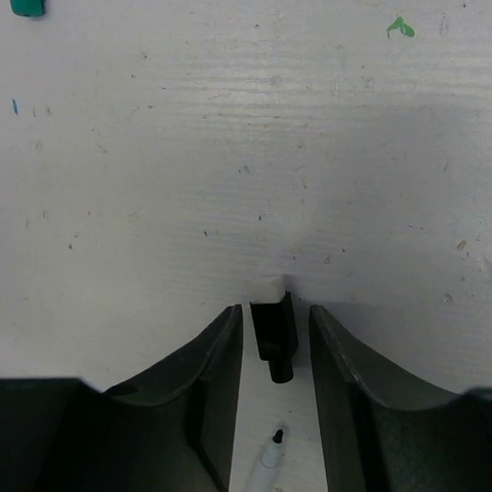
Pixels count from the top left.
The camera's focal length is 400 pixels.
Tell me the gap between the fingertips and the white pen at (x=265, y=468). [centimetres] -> approximately 8.4 centimetres
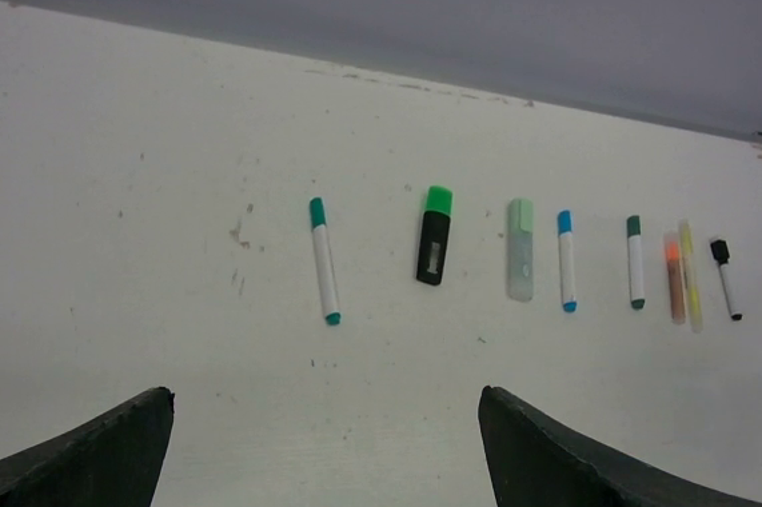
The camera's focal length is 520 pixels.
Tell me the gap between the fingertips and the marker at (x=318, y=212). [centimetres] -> approximately 34.5 centimetres
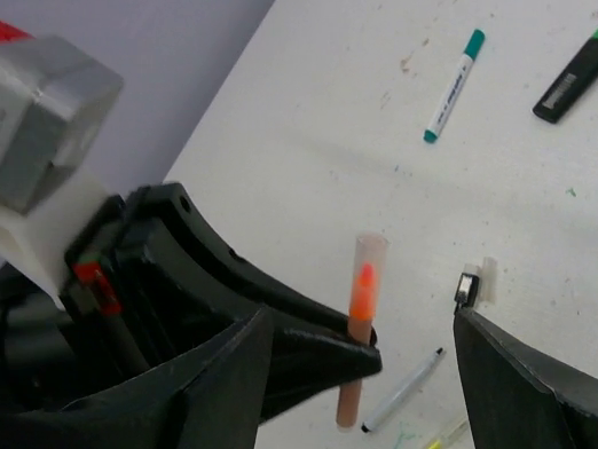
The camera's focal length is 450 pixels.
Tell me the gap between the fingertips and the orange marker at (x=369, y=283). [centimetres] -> approximately 4.3 centimetres
